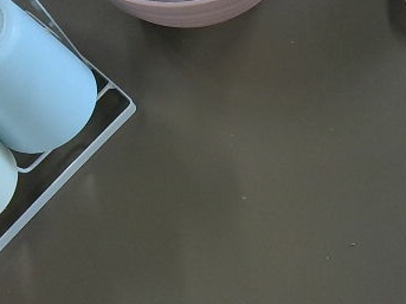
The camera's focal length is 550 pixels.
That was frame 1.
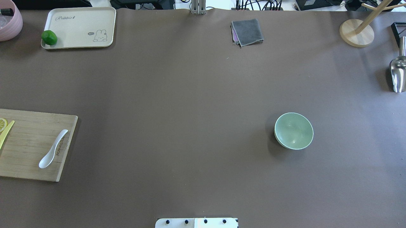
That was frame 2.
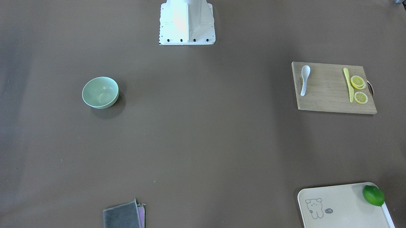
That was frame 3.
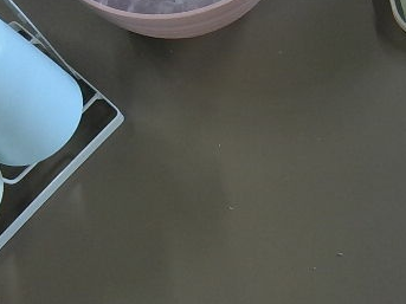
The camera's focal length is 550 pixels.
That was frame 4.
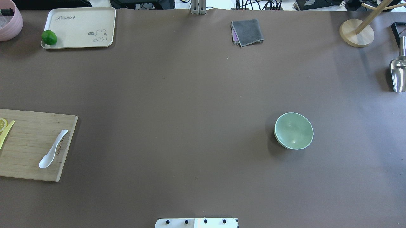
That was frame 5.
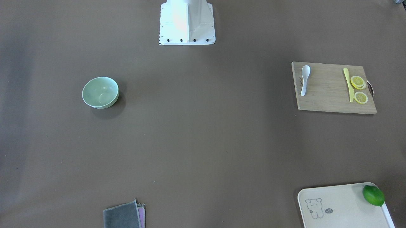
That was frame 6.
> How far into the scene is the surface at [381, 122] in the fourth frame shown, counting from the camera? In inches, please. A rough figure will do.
17
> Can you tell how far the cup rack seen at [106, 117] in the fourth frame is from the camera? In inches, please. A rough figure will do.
18
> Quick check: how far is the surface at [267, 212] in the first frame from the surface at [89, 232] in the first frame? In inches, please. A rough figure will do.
6
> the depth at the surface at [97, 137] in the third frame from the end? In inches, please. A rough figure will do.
18
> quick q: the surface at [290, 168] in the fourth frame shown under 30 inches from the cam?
Yes
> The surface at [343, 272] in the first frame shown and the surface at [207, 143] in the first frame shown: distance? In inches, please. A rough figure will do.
6
